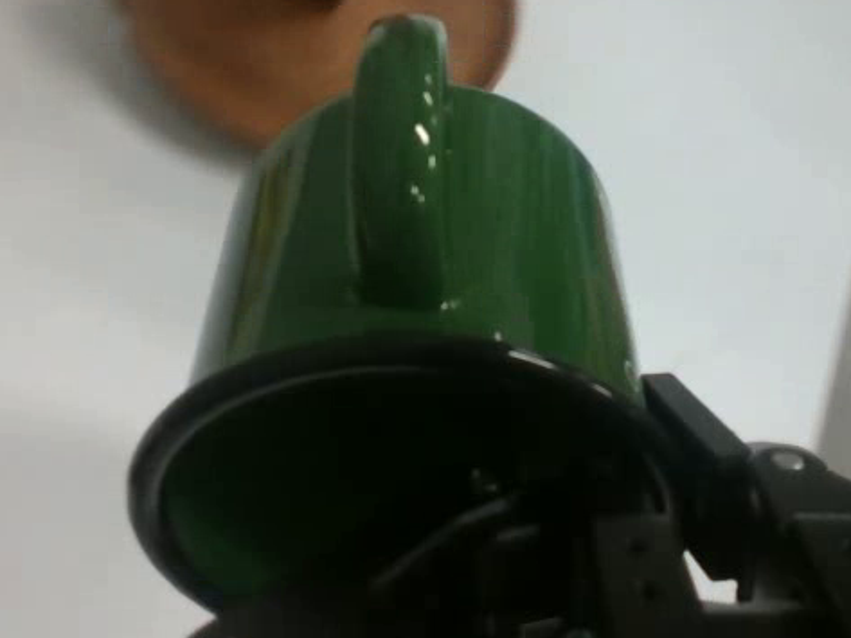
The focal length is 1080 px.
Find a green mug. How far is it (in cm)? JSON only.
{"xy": [414, 353], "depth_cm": 13.0}
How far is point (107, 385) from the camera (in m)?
0.338
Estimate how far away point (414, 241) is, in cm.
13.1
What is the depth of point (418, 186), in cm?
13.0
